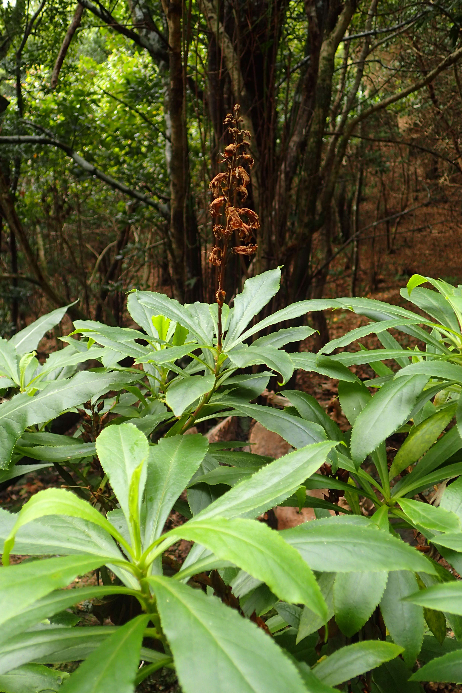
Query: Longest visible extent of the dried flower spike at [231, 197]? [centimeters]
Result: 29.5 cm.
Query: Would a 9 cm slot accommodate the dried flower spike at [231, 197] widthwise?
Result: Yes.
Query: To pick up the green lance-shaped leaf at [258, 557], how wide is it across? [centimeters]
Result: 4.1 cm.
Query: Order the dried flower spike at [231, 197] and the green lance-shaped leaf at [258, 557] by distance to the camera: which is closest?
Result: The green lance-shaped leaf.
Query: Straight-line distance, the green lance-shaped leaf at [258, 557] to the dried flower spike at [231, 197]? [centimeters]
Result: 41.1 cm.
